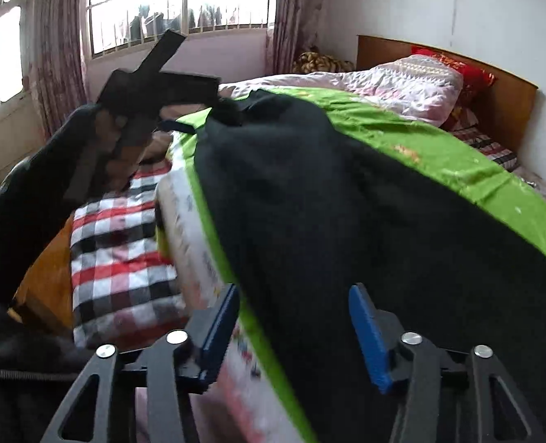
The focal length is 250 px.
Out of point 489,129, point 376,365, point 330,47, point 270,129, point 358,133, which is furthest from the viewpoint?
point 330,47

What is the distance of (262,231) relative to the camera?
21.7 cm

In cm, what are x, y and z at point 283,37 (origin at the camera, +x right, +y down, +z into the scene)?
(5.3, -150.8, 167.4)

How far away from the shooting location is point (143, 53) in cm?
148.4

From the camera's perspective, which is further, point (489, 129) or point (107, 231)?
point (489, 129)

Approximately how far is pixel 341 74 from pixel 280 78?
47.6 centimetres

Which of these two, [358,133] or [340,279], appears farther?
[358,133]

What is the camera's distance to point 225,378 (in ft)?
0.47

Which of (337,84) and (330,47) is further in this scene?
(330,47)

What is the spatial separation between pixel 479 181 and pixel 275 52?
6.475ft

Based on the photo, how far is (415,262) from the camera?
180 mm

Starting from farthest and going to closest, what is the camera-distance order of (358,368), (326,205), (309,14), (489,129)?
(309,14), (489,129), (326,205), (358,368)

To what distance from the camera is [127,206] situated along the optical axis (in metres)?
0.55

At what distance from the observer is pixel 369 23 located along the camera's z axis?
1.45 metres

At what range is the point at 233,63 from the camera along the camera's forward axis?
1785 mm

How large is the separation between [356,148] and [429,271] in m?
0.18

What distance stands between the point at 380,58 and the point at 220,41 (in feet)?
4.15

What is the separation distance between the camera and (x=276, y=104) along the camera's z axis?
35.9 centimetres

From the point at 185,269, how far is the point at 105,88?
0.19 meters

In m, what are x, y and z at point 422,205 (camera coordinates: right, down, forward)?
(0.151, -0.017, 0.225)

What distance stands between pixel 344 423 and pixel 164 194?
0.893 feet

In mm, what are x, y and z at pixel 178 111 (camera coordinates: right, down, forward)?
(-323, -369, 758)

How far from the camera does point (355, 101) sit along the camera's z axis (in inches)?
19.89
